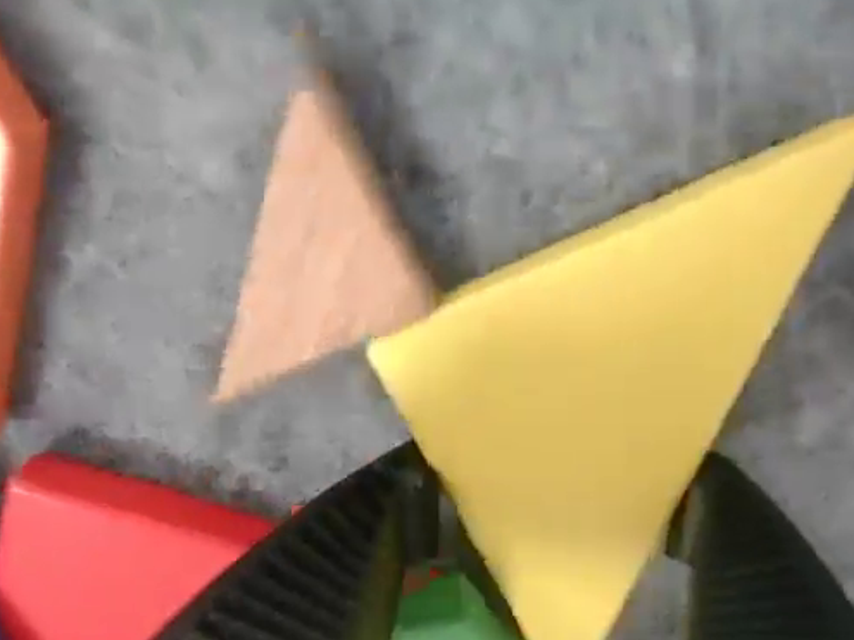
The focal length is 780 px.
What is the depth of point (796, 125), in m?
0.10
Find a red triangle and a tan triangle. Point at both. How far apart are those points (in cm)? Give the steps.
Red triangle: at (107, 566), depth ~ 11.8 cm
Tan triangle: at (321, 256), depth ~ 10.1 cm
Gap across the image ~ 5.7 cm
Depth gap = 11.8 - 10.1 = 1.7 cm
Straight-line distance = sqrt(gap across the image**2 + depth gap**2) = sqrt(5.7**2 + 1.7**2) = 5.9 cm
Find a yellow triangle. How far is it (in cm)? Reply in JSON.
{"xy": [606, 382], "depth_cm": 10.4}
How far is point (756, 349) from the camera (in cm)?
10.1
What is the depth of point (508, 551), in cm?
11.6
